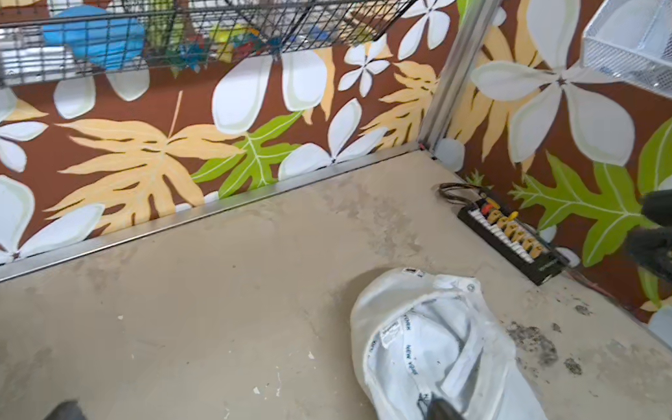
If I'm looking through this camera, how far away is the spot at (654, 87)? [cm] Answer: 51.1 cm
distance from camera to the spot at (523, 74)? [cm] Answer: 74.5 cm
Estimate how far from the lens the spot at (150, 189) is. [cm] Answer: 55.0 cm
